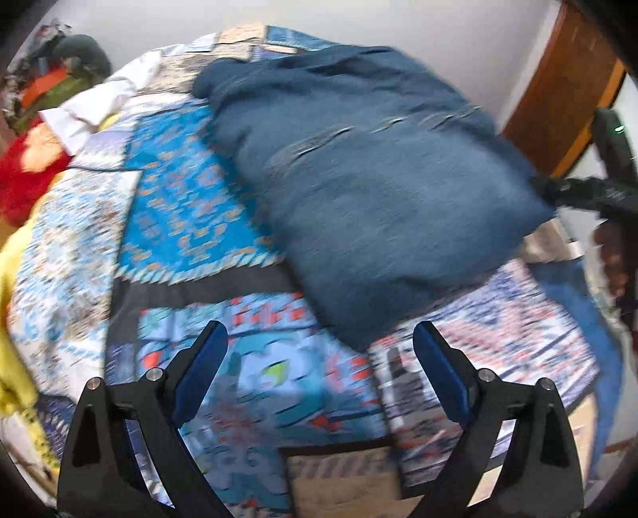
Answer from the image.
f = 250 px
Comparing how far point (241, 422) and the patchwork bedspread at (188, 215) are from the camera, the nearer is point (241, 422).
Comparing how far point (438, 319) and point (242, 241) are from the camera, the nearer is point (438, 319).
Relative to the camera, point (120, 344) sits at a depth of 14.1 centimeters.
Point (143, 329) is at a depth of 15.3 centimeters.
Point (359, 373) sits 13.4 centimeters from the camera.
